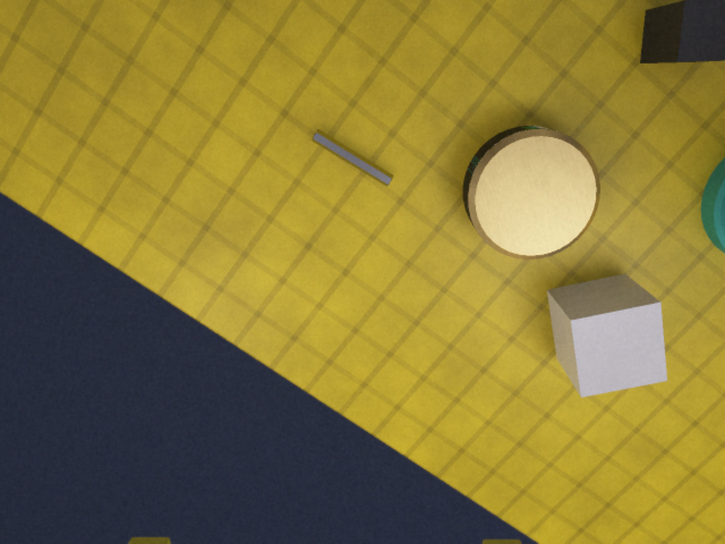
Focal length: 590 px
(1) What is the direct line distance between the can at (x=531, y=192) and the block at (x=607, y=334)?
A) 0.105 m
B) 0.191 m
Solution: A)
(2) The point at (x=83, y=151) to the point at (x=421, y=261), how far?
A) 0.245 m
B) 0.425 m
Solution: A)
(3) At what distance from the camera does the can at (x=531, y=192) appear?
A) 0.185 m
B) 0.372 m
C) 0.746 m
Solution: B)
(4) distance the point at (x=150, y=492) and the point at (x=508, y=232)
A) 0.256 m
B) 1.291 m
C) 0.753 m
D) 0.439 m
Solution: B)
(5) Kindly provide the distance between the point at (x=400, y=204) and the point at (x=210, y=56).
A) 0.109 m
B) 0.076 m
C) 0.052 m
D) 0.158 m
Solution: D)
